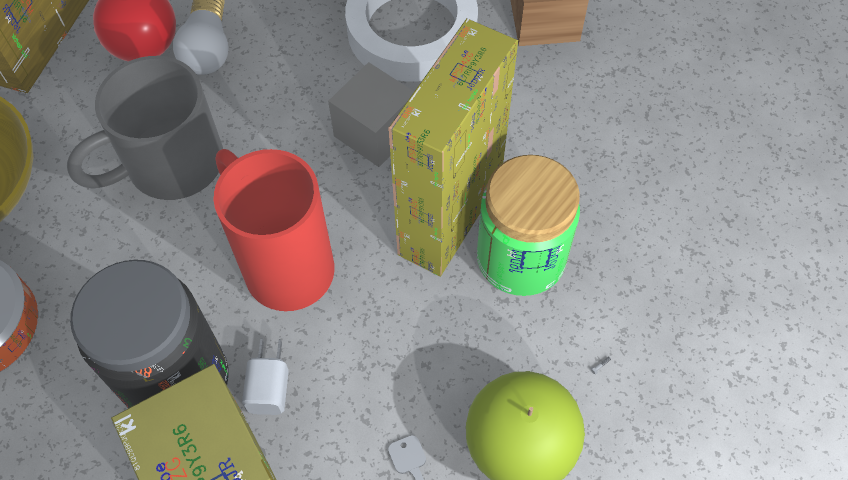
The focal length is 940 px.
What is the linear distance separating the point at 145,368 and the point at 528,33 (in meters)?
0.417

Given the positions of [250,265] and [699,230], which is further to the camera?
[699,230]

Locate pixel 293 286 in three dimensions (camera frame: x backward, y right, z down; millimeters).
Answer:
(-639, -89, 32)

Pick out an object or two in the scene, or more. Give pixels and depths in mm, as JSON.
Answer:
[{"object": "mug", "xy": [272, 207], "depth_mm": 665}, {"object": "plug", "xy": [265, 384], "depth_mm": 619}]

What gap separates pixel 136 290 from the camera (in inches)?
21.52

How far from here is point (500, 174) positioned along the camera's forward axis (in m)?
0.614

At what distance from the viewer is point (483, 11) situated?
31.62 inches

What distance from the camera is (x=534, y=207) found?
60.2cm

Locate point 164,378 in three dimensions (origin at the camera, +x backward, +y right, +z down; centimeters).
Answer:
(-55.3, -15.3, 8.2)

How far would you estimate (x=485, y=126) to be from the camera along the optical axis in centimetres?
60.2

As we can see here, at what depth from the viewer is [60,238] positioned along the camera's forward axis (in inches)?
27.65

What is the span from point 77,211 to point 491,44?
0.349m

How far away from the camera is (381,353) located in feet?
2.155

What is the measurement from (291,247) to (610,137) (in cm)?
28.7

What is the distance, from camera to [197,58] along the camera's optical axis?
74.1 cm

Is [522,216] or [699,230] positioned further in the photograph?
[699,230]

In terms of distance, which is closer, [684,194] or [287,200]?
[287,200]

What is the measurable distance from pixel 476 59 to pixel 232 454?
0.273 m
